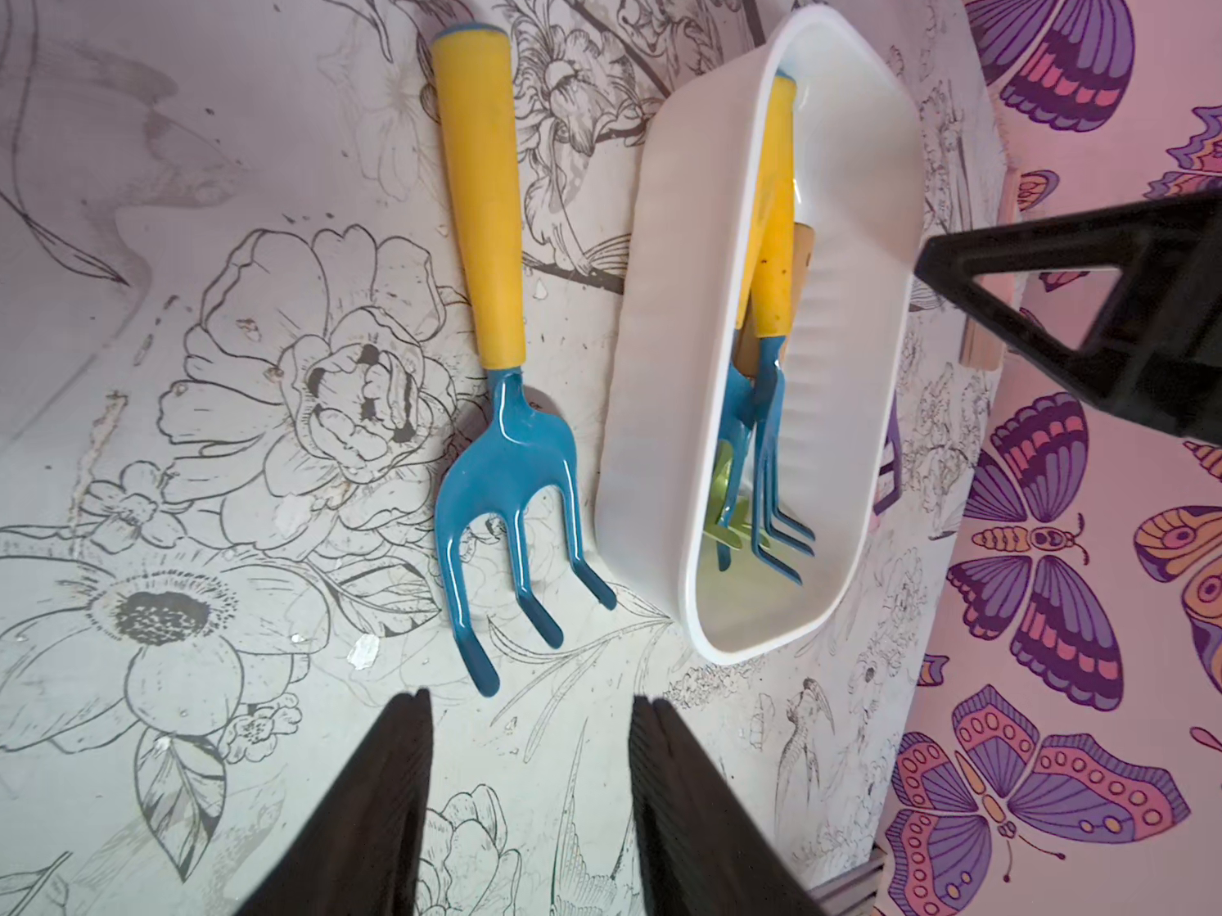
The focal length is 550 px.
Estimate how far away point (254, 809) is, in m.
0.18
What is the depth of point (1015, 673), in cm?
61.3
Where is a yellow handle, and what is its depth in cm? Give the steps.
Position in the image: (471, 51)
Opposite edges: (452, 200), (519, 193)
Apparent span = √((519 − 452)² + (200 − 193)²) = 67 px
True span ≈ 2.2 cm
Depth = focal length × true span / apparent span = 550 × 2.2 / 67 = 18.1 cm
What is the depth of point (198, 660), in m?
0.17
